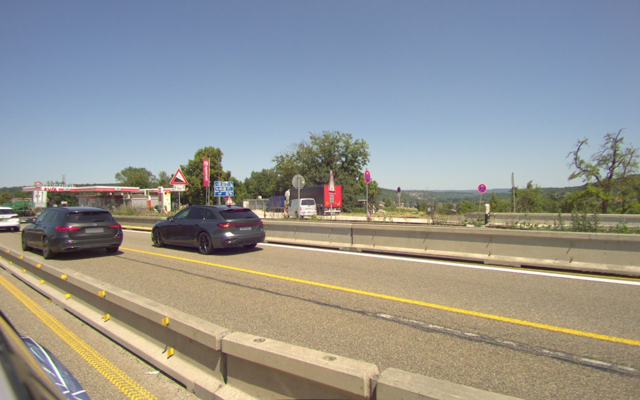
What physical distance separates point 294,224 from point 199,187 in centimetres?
4493

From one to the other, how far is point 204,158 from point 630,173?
5471cm

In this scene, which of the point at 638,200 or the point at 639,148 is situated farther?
the point at 639,148

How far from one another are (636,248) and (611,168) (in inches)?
1539

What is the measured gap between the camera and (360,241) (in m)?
9.77

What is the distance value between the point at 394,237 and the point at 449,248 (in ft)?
4.81

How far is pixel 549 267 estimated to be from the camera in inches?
275

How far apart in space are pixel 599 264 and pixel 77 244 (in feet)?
38.7

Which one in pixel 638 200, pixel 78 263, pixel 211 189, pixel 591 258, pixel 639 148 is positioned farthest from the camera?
pixel 211 189

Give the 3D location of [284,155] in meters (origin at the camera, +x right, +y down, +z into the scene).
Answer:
(-6.85, -9.38, 73.48)

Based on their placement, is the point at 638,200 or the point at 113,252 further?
the point at 638,200

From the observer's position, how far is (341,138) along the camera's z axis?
2484 inches

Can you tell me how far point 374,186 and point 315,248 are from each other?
181ft

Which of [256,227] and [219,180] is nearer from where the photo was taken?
[256,227]

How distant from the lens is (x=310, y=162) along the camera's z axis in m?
59.4

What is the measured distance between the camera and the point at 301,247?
36.4ft

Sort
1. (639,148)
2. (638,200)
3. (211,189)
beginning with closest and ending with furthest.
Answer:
(638,200)
(639,148)
(211,189)

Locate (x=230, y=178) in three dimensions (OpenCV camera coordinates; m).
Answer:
(-14.58, -3.46, 57.44)

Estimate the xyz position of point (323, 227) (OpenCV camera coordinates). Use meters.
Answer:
(0.27, 0.87, 10.59)

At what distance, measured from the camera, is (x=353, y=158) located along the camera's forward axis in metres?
63.0

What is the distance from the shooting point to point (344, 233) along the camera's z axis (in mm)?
10148

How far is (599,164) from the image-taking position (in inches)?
1412

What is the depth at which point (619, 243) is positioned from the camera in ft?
20.8
